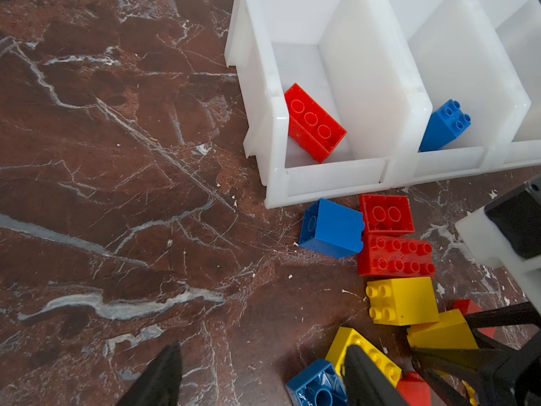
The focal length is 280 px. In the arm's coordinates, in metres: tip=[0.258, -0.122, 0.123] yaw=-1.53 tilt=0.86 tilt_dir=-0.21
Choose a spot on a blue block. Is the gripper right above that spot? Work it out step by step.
Blue block: pixel (317, 392)
Spot straight below the gripper: (213, 338)
Error right in the image ~ 0.069 m
Error up in the image ~ -0.032 m
Image right, in the arm's axes = (cos(yaw), sin(yaw)) = (cos(-1.53), sin(-1.53)) = (0.041, -0.999)
Image up, in the arm's axes = (-sin(yaw), cos(yaw)) = (0.999, 0.041)
Move = error right * image right + error up * image up = 0.069 * (0.041, -0.999) + (-0.032) * (0.999, 0.041) = (-0.029, -0.070) m
New position = tip + move = (0.258, -0.122) + (-0.029, -0.070) = (0.229, -0.192) m
Distance to move = sqrt((-0.029)**2 + (-0.070)**2) = 0.076 m
Lined up (within 0.02 m)? 0.076 >= 0.02, so no
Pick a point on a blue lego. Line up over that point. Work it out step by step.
Blue lego: pixel (449, 121)
Spot straight below the gripper: (213, 338)
Error right in the image ~ 0.214 m
Error up in the image ~ 0.179 m
Image right, in the arm's axes = (cos(yaw), sin(yaw)) = (cos(-1.53), sin(-1.53)) = (0.041, -0.999)
Image up, in the arm's axes = (-sin(yaw), cos(yaw)) = (0.999, 0.041)
Move = error right * image right + error up * image up = 0.214 * (0.041, -0.999) + 0.179 * (0.999, 0.041) = (0.188, -0.206) m
New position = tip + move = (0.258, -0.122) + (0.188, -0.206) = (0.446, -0.328) m
Distance to move = sqrt(0.188**2 + (-0.206)**2) = 0.279 m
Already lined up (within 0.02 m)? 0.279 >= 0.02, so no
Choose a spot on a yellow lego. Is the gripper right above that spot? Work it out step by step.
Yellow lego: pixel (402, 297)
Spot straight below the gripper: (213, 338)
Error right in the image ~ 0.139 m
Error up in the image ~ 0.025 m
Image right, in the arm's axes = (cos(yaw), sin(yaw)) = (cos(-1.53), sin(-1.53)) = (0.041, -0.999)
Image up, in the arm's axes = (-sin(yaw), cos(yaw)) = (0.999, 0.041)
Move = error right * image right + error up * image up = 0.139 * (0.041, -0.999) + 0.025 * (0.999, 0.041) = (0.031, -0.138) m
New position = tip + move = (0.258, -0.122) + (0.031, -0.138) = (0.289, -0.260) m
Distance to move = sqrt(0.031**2 + (-0.138)**2) = 0.141 m
Lined up (within 0.02 m)? 0.141 >= 0.02, so no
